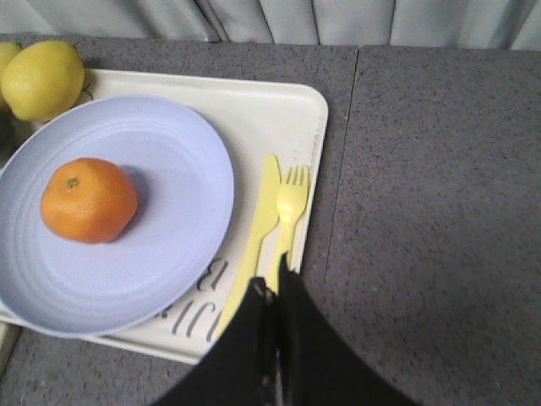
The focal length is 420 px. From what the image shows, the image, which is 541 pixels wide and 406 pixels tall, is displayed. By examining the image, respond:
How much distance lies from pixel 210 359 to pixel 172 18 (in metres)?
0.447

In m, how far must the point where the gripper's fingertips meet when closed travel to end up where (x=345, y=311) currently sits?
0.221

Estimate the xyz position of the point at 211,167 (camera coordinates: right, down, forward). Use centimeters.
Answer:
(-5.2, -2.4, 38.4)

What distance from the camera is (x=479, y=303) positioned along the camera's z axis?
0.311 meters

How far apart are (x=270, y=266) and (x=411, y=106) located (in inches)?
7.74

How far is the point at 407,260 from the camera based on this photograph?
0.331m

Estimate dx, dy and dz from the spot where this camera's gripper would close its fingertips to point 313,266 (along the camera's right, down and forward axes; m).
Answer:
(0.034, 0.028, 0.223)

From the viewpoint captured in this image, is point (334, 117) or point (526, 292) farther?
point (334, 117)

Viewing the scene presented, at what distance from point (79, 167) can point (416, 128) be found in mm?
289

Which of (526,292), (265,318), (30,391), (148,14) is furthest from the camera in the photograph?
(148,14)

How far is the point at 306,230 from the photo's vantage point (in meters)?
0.338

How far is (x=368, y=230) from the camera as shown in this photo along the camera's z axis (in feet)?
1.132

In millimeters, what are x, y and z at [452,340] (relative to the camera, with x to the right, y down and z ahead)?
(134, 106, 303)

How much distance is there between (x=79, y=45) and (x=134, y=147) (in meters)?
0.166

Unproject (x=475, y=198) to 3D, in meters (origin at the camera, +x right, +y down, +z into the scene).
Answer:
(0.170, 0.004, 0.343)

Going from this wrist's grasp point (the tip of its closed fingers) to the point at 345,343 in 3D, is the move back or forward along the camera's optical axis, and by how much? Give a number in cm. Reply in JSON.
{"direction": "back", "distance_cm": 3.7}

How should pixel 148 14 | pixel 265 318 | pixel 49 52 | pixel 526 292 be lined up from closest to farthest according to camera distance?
1. pixel 265 318
2. pixel 526 292
3. pixel 49 52
4. pixel 148 14

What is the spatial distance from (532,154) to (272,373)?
1.156ft

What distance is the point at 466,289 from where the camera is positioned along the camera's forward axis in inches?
12.44

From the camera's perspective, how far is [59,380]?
0.330m

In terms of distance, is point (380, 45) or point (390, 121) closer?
point (390, 121)

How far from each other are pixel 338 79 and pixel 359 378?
375 millimetres

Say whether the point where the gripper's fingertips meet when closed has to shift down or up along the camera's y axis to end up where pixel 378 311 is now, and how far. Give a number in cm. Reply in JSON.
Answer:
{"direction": "down", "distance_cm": 5.8}

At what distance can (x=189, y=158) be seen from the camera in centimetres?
39.2

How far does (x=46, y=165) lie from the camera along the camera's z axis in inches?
15.91

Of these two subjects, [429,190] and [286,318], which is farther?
[429,190]

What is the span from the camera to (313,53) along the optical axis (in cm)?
42.8
